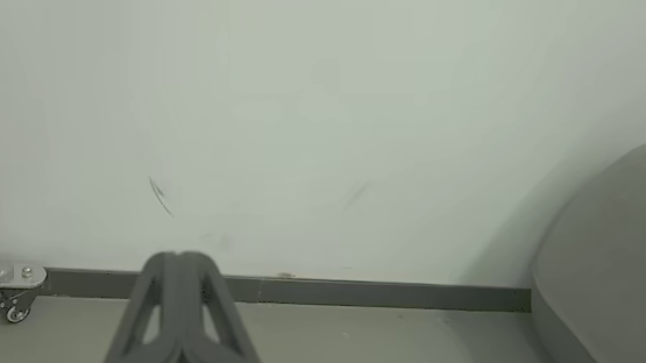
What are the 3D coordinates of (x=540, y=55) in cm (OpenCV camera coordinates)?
(24.0, -14.3, 71.0)

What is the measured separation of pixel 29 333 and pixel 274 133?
38.4 cm

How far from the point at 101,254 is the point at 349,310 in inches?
13.80

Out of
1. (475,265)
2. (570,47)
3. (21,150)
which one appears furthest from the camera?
(475,265)

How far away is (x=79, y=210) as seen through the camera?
660 millimetres

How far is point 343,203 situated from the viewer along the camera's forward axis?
0.755 meters

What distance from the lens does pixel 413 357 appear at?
77.3 centimetres

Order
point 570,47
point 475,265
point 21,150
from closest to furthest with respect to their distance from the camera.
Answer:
1. point 21,150
2. point 570,47
3. point 475,265

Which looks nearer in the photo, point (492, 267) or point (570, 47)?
point (570, 47)

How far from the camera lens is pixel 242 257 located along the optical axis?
76.4 cm

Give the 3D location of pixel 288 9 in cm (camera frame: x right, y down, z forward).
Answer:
(-3.6, -18.0, 60.3)

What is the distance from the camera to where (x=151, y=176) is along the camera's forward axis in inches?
26.09

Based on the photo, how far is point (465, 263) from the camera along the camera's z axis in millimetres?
861

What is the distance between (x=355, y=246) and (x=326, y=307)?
0.097m

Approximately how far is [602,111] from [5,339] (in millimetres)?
773

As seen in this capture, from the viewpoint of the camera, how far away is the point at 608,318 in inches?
27.98

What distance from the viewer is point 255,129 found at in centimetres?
66.7

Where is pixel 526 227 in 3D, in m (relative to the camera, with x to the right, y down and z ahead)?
(0.270, 0.063, 0.849)

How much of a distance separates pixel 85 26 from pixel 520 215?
61.0 centimetres

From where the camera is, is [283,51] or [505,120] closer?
[283,51]

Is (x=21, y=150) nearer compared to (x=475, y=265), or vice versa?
(x=21, y=150)

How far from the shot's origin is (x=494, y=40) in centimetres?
68.5

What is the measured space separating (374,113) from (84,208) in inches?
14.43
